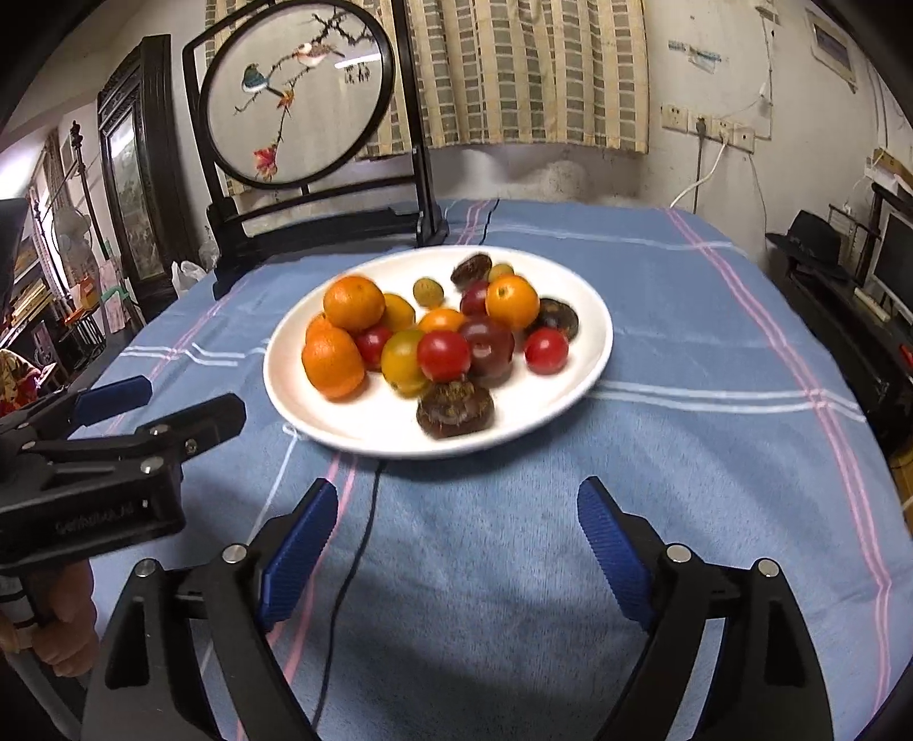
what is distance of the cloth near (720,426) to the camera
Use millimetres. 180
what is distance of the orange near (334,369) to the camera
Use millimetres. 208
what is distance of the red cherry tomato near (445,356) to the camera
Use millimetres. 188
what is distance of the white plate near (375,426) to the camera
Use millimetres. 211
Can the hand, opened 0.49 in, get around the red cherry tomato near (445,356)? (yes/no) no
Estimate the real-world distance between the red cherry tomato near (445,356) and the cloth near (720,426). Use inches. 7.2
